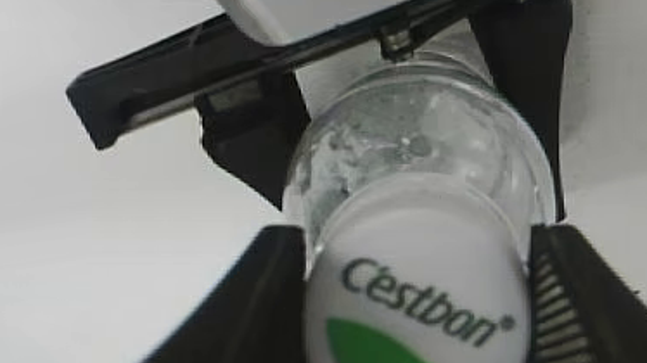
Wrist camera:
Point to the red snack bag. not in view
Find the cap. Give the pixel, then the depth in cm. (410, 325), 10.7cm
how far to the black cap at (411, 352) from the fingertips can't see any black cap
